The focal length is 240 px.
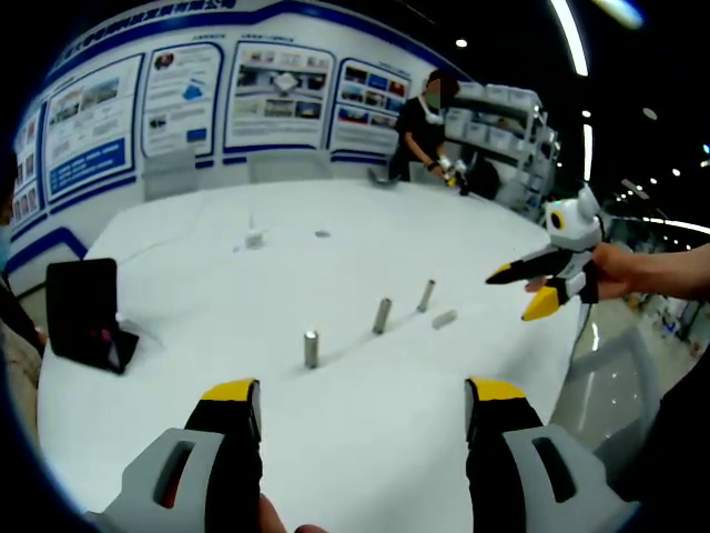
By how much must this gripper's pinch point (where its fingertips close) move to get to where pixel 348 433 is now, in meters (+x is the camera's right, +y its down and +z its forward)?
(-0.013, 0.104, 0.081)

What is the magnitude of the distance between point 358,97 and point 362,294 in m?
2.38

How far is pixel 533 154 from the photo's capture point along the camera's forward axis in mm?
2178

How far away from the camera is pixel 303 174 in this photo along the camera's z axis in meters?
1.05

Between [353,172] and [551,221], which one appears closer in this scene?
[551,221]

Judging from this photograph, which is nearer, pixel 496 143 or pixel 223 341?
pixel 223 341

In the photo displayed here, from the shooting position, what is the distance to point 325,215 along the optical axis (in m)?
0.67

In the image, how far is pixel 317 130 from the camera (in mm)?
1938

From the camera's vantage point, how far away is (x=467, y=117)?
2.19 meters

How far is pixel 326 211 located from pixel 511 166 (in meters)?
2.50

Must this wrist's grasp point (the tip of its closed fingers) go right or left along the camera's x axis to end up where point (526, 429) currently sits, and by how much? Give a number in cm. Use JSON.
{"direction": "right", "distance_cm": 5.7}

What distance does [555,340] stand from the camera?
34.4 cm

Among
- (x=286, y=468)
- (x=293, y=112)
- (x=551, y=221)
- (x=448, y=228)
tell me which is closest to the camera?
(x=286, y=468)

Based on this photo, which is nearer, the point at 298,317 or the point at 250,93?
the point at 298,317

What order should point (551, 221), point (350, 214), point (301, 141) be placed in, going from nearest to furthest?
point (551, 221)
point (350, 214)
point (301, 141)

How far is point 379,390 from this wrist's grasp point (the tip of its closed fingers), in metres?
0.15

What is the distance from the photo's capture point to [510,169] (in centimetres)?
209.5

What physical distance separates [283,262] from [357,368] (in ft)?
0.84

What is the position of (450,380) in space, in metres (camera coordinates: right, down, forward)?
(0.120, 0.141, 0.267)

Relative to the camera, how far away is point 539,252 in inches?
10.82

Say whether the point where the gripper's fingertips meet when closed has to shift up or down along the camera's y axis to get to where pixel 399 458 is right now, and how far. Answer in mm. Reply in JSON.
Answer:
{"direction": "down", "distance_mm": 126}

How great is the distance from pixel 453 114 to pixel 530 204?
180.7 cm

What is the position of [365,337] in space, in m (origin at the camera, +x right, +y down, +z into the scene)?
(0.009, 0.089, 0.314)

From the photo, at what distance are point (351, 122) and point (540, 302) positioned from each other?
246.6cm

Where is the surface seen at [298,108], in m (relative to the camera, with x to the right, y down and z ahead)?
(-0.538, -1.473, 1.701)

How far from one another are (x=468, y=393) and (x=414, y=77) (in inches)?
123.99

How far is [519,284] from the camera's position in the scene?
1.687 ft
